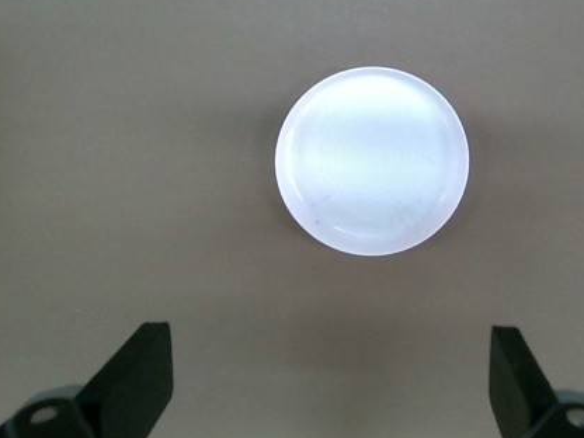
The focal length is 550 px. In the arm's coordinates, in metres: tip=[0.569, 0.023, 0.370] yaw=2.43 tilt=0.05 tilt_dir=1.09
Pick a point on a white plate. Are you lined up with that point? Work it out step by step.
White plate: at (372, 142)
Spot straight below the gripper: (351, 140)
Offset right in the picture ≈ 0.020 m
Offset up in the picture ≈ -0.002 m
Picture right, in the arm's axes = (cos(yaw), sin(yaw)) = (cos(2.43), sin(2.43)) = (-0.757, 0.653)
Picture up, in the arm's axes = (-sin(yaw), cos(yaw)) = (-0.653, -0.757)
Move = offset right × picture right + offset up × picture up = 0.020 × (-0.757, 0.653) + (-0.002) × (-0.653, -0.757) = (-0.014, 0.015) m
New position = tip + move = (0.569, 0.023) + (-0.014, 0.015) = (0.555, 0.038) m
Distance to move = √((-0.014)² + 0.015²) = 0.021 m
Lined up (within 0.02 m)? 0.021 ≥ 0.02, so no
